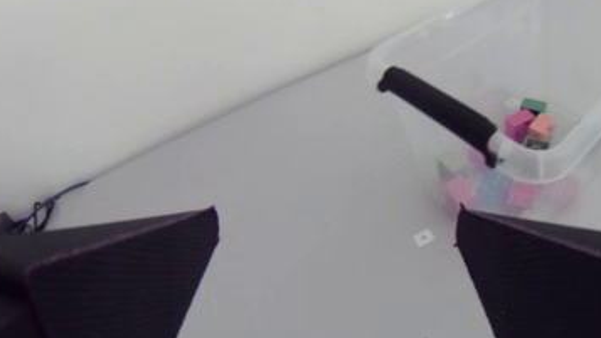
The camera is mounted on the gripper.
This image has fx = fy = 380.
Give the pixel coordinates of any bricks. [526, 125]
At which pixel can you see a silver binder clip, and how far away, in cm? I don't see the silver binder clip anywhere in the frame.
Which object has the greater depth, point [238, 222] or point [531, 0]? Answer in a sentence. That would be point [238, 222].
In this image, is point [290, 27] over 90 cm away from the camera? Yes or no? No.
